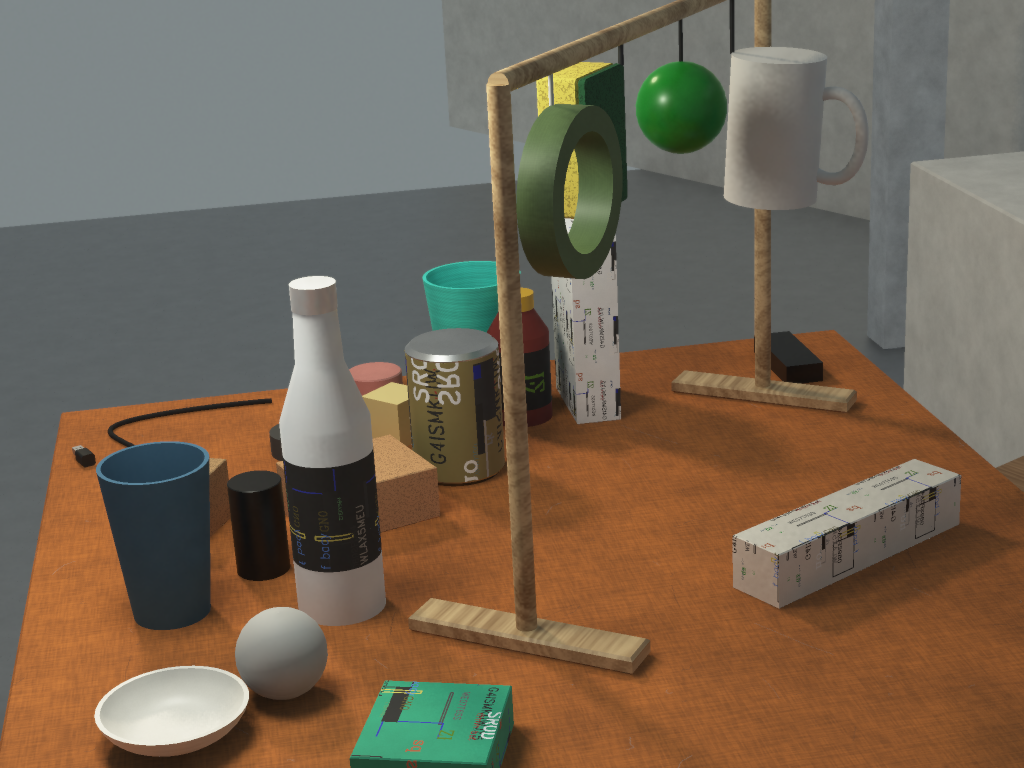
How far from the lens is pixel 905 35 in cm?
389.4

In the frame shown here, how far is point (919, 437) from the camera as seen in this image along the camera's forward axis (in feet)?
4.625

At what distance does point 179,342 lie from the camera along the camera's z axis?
14.690 ft

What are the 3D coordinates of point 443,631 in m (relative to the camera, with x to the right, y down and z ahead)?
(-0.045, 0.162, 1.127)

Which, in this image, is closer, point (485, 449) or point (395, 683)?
point (395, 683)

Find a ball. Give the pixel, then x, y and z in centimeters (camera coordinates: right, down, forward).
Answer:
(681, 107), at (12.1, -19.7, 122.4)

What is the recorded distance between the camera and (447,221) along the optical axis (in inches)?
216.69

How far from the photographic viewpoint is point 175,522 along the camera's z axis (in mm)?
1128

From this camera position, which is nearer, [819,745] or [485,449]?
[819,745]

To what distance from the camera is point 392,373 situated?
155.1 centimetres

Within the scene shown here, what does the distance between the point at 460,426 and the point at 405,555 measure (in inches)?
5.31

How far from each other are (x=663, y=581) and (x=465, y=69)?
225.05 inches

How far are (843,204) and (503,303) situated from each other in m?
4.455

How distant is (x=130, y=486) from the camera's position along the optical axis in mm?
1112

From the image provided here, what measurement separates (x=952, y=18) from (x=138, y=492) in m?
4.152

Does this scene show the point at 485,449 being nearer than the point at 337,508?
No

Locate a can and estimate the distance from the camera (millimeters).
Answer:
[456,404], 1335 millimeters

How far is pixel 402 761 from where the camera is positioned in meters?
0.945

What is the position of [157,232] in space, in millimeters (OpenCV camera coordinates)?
(-1145, -489, 5556)
